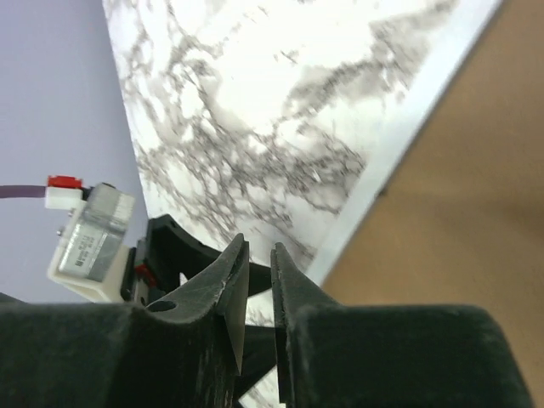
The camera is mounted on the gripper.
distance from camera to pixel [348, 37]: 19.2 cm
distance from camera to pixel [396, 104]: 18.0 cm
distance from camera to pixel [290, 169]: 26.7 cm
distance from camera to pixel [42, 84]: 53.7 cm
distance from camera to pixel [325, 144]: 23.0 cm
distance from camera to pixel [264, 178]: 29.9 cm
